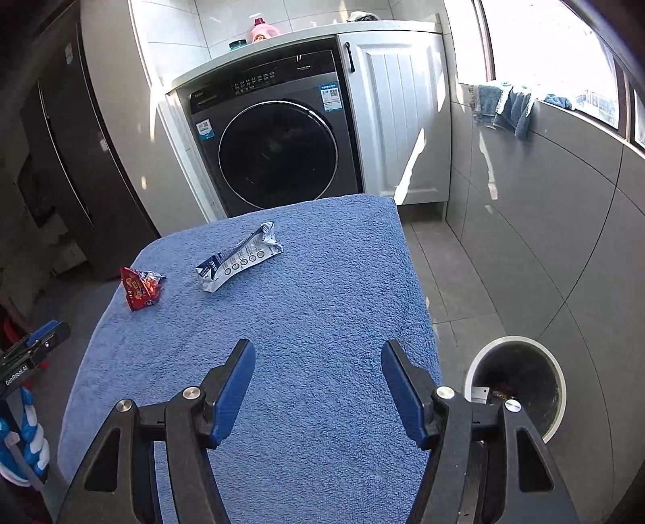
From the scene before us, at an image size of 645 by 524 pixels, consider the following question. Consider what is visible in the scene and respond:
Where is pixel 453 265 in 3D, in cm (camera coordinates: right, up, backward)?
(55.3, 6.5, -91.0)

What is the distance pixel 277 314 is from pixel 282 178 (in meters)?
0.799

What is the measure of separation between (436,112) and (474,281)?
2.265 feet

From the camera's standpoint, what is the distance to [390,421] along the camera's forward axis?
18.4 centimetres

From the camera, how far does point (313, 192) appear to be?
0.986 m

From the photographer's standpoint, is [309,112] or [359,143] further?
[359,143]

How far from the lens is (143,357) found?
28.5 centimetres

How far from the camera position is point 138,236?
1148mm

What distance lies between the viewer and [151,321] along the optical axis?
33.5cm

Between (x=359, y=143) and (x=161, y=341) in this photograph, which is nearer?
(x=161, y=341)

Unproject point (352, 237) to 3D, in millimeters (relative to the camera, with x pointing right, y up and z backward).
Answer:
(51, 65, -366)

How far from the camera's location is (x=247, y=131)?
795mm

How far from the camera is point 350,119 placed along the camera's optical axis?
31.33 inches

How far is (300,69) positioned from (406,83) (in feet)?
1.292

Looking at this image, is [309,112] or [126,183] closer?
[309,112]

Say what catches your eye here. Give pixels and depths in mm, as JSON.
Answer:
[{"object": "white wrapper", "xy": [239, 256], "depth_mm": 334}, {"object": "red wrapper", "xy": [142, 288], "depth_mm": 357}, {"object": "towel", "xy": [302, 302], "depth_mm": 300}, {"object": "round white-rimmed trash bin", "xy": [517, 387], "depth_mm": 409}]

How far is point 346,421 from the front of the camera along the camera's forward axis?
0.631 feet

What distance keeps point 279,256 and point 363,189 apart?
2.571 ft
